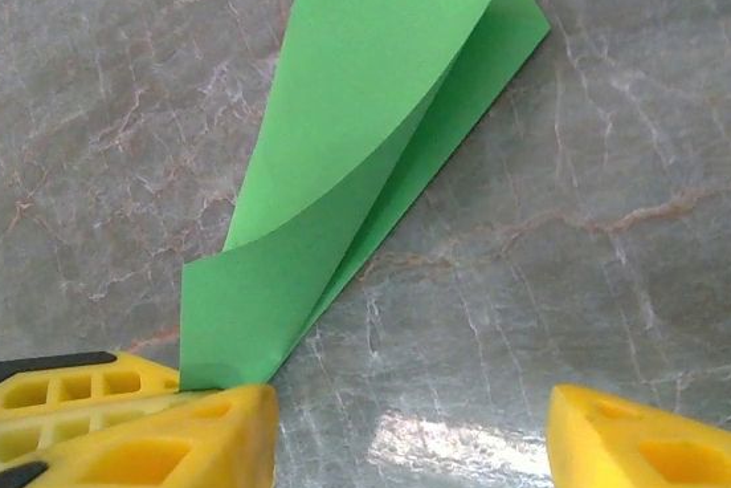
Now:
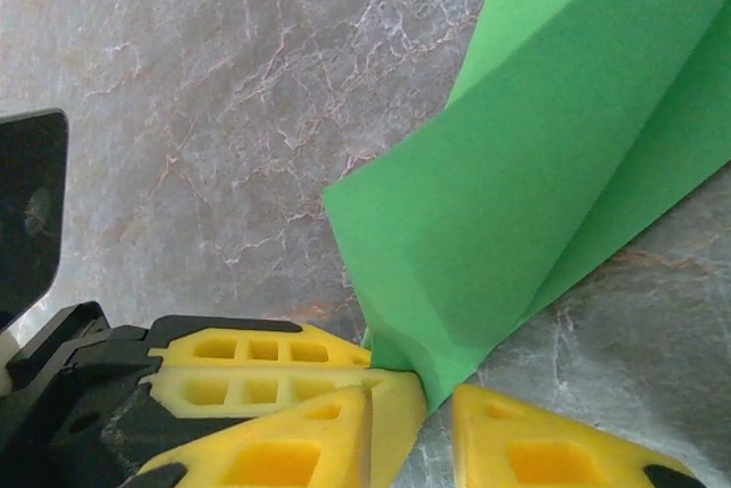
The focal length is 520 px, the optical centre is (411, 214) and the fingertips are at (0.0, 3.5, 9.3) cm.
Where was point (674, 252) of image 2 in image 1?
[433, 254]
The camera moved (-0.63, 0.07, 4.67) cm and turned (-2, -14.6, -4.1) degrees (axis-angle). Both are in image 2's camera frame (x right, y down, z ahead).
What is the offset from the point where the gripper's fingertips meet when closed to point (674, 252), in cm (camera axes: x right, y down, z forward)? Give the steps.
In image 1: (433, 254)
Lens distortion: small
Without the rotation = (433, 254) rotated by (2, 14.6, 4.1) degrees = (567, 243)
Parallax in x = 567 - 674 = -107 px
Pixels from centre = 567 - 411 = 156 px
Depth = (focal length * move right - pixels from centre * move ahead) / parallax = (520 * (-0.63) - 156 * 4.67) / (-107) = (-327.6 - 728.52) / (-107) = -1056.12 / (-107) = 9.9 cm
Right of the camera = (x - centre x) * depth / focal length = (674 - 411) * 9.9 / 520 = 5.0 cm
Down from the camera = (y - centre y) * depth / focal length = (252 - 214) * 9.9 / 520 = 0.7 cm
Offset = (right, down, depth) - fingertips = (5.0, 0.7, 9.9) - (0.0, 3.5, 9.3) = (5.0, -2.8, 0.6) cm
Is that point where the fingertips would close? no
